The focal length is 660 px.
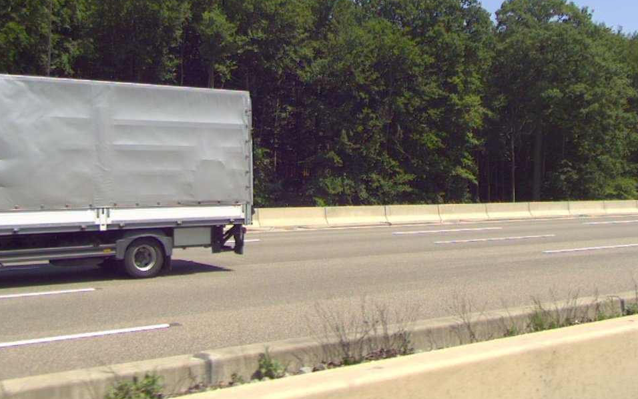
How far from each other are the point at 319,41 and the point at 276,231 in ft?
170

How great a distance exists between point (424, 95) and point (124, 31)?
29628 millimetres

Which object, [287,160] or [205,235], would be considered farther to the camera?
[287,160]

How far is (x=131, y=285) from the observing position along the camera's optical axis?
10.5 meters

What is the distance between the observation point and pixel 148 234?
40.5 ft

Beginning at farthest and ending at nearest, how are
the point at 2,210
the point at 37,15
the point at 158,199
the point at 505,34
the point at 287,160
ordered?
1. the point at 505,34
2. the point at 37,15
3. the point at 287,160
4. the point at 158,199
5. the point at 2,210

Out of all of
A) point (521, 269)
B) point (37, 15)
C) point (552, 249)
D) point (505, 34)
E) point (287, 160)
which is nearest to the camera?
point (521, 269)

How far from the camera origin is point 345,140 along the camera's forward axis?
5960 centimetres

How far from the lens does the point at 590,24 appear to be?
2844 inches

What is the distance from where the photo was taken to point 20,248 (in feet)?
37.3

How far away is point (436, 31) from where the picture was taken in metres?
64.4

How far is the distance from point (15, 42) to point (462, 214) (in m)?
38.4

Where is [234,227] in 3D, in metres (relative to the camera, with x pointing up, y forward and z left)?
(-0.55, 13.45, 1.75)

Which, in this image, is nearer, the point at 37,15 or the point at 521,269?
the point at 521,269

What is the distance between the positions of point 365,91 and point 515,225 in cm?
4344

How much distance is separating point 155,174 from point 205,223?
1.50m

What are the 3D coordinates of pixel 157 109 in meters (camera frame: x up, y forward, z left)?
(1.65, 12.23, 3.09)

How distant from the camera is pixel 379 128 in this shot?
61.7 meters

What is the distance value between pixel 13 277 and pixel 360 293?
6.15 metres

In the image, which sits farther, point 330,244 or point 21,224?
point 330,244

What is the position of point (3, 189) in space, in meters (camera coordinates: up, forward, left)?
(0.15, 10.71, 5.39)

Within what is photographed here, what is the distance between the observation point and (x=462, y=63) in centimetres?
6528

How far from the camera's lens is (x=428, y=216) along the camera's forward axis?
106 ft
